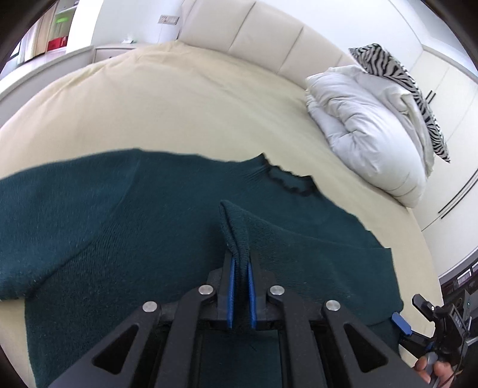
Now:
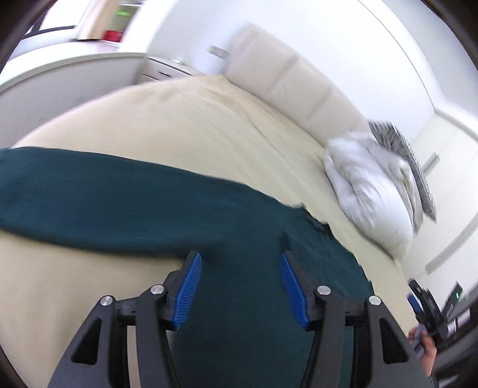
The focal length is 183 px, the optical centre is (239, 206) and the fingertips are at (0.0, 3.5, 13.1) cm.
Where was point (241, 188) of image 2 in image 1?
[125, 156]
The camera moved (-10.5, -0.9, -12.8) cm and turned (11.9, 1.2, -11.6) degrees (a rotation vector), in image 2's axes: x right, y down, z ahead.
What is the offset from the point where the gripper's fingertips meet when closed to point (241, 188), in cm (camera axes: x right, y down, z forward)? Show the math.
In image 1: (125, 156)
Lens distortion: too large to triangulate
Depth ≈ 30.0 cm
Right of the camera = (x - centre x) × depth / focal length = (241 - 239) × 30.0 / 183 = 0.3 cm
Down from the camera = (y - centre y) × depth / focal length = (188 - 206) × 30.0 / 183 = -3.0 cm
Offset = (right, down, depth) - fingertips = (0.3, -3.0, 30.0) - (0.0, 3.5, 13.1) = (0.3, -6.5, 16.9) cm
Would closing now pinch that exact spot? no
